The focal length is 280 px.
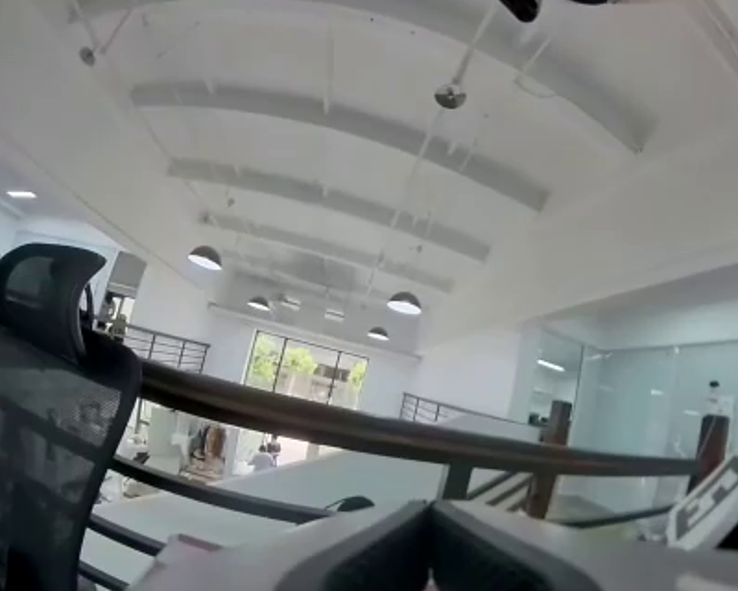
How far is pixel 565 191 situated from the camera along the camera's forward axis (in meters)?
2.79

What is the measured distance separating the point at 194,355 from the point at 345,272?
3531 millimetres

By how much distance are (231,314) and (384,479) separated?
16.845 feet

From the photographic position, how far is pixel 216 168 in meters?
4.10

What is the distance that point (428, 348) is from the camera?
18.167 feet

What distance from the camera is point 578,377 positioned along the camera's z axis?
3.20m

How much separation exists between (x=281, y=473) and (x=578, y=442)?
12.708 ft

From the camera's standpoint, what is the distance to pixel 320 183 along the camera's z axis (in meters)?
4.14

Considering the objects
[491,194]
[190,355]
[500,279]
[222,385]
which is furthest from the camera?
[190,355]

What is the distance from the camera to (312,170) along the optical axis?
3908mm

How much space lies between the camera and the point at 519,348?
125.61 inches

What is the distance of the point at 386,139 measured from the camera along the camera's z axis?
3017 mm

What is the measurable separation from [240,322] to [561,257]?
5776 mm

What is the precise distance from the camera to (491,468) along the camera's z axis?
48.5 centimetres

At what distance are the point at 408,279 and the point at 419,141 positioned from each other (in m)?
2.68

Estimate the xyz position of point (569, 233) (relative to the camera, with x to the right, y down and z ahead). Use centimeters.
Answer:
(216.6, -79.8, 266.3)

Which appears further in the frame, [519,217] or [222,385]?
[519,217]

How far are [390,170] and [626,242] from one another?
274.8cm

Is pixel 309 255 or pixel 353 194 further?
pixel 309 255

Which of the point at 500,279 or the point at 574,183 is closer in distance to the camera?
the point at 574,183

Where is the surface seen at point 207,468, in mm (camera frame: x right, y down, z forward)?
(-3320, 3143, 4526)

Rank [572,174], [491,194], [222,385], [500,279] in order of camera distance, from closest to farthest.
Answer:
1. [222,385]
2. [572,174]
3. [491,194]
4. [500,279]

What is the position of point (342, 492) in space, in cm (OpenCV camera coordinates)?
(-21.8, 124.1, 151.4)
